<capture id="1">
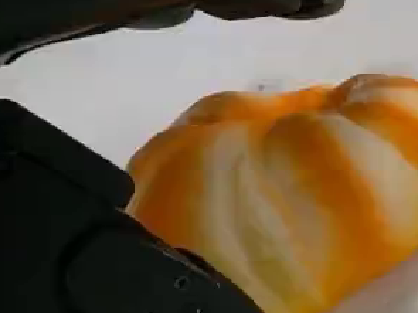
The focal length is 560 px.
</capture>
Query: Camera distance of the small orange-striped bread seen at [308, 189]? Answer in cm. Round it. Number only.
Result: 14
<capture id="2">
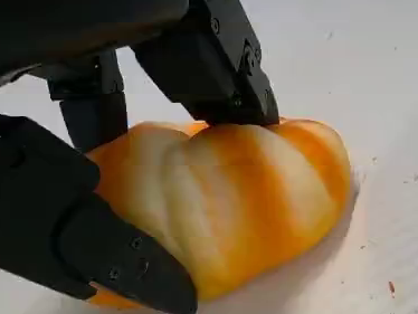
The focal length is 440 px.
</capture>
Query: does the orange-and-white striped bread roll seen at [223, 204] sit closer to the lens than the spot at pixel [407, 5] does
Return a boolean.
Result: true
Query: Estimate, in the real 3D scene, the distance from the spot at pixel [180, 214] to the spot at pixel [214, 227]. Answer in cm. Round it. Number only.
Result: 1
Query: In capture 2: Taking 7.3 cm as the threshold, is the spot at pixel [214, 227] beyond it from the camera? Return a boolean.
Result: true
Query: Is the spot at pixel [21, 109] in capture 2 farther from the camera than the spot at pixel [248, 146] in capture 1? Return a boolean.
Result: true
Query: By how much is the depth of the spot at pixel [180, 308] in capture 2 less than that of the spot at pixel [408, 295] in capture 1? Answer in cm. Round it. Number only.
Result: 2
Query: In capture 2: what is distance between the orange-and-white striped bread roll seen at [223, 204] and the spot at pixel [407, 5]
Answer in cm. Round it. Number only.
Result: 23
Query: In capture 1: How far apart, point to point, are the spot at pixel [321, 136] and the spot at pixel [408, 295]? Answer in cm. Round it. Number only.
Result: 5
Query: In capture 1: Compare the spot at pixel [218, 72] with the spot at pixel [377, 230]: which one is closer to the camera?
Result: spot at pixel [377, 230]
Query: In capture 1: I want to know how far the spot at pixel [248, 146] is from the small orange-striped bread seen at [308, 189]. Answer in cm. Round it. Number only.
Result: 2
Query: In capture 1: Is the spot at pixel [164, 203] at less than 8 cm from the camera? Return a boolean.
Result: false
